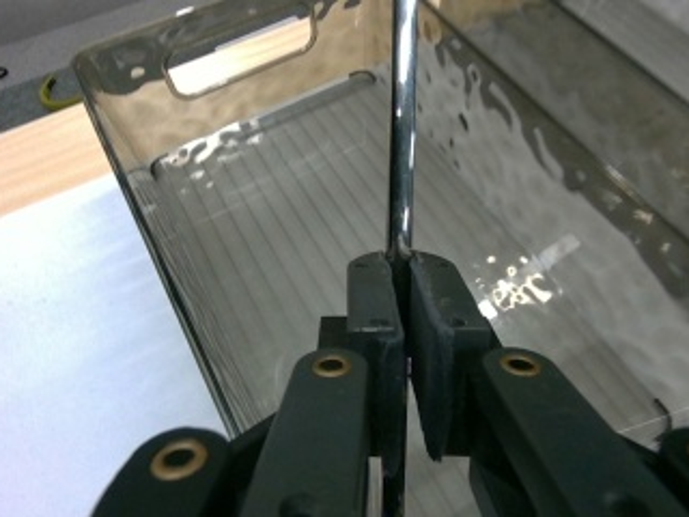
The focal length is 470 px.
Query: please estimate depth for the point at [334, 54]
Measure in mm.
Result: Roughly 277mm.
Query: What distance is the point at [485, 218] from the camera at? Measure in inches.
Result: Roughly 9.4in.
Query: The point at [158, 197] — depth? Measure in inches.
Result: Roughly 10.1in.
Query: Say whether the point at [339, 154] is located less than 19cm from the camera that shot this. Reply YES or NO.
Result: NO.
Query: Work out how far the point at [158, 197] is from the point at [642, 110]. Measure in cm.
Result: Roughly 23.8cm.
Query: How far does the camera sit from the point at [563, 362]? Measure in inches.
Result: Roughly 8.0in.
